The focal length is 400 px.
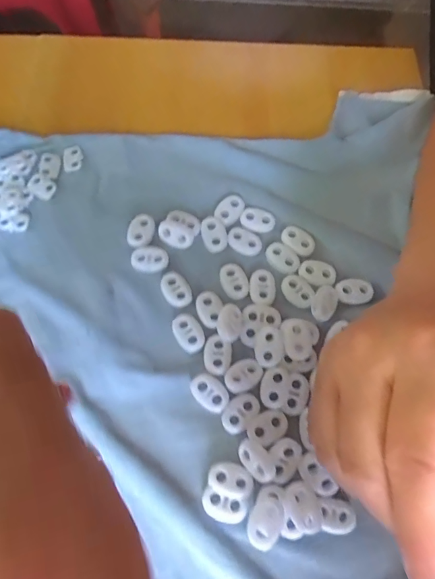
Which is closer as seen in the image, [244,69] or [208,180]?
[208,180]

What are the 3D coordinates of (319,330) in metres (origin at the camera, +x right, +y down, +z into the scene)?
(0.058, 0.024, 0.229)

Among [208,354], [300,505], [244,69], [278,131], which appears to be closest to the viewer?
[300,505]

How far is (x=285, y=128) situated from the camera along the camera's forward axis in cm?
41.2

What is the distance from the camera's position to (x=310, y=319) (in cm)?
23.1

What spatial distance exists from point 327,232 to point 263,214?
4.2 cm

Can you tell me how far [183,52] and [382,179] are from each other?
19.3cm

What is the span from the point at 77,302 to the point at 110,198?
0.242 ft

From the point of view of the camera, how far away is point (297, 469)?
7.83 inches

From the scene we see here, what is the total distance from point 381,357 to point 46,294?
184 mm

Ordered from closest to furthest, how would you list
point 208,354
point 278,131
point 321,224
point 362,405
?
point 362,405
point 208,354
point 321,224
point 278,131

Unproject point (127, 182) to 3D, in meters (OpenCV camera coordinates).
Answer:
(-0.059, -0.071, 0.266)

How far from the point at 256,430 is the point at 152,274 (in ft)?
0.352

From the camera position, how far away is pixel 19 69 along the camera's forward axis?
36.3cm

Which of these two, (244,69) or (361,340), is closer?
(361,340)

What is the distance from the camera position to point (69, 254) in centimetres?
24.6

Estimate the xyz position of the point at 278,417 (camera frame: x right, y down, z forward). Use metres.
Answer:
(0.032, 0.068, 0.210)

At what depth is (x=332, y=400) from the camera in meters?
0.149

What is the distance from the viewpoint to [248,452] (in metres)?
0.199

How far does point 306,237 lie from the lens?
25.1cm

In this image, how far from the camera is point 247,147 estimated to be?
27.9cm

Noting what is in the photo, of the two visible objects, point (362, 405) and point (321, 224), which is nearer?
point (362, 405)

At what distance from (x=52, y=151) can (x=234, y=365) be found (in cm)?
18.8
